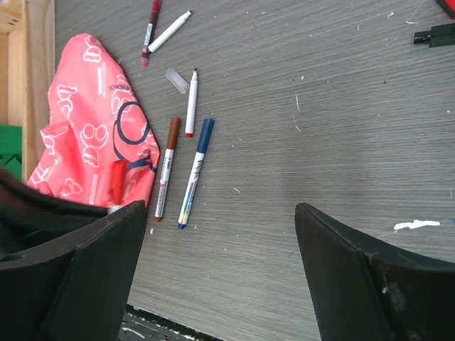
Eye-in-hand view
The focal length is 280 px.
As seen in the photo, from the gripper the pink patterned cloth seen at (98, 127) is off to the left.
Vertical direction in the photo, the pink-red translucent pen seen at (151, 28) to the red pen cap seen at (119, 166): down.
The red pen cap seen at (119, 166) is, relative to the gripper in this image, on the left.
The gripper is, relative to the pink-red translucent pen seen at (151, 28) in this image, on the right.
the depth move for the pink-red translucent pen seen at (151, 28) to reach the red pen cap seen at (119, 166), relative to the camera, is closer
